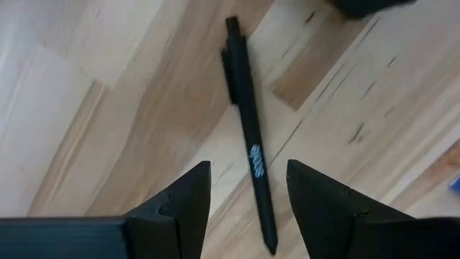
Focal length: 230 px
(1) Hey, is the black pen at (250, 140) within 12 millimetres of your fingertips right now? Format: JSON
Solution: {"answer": false}
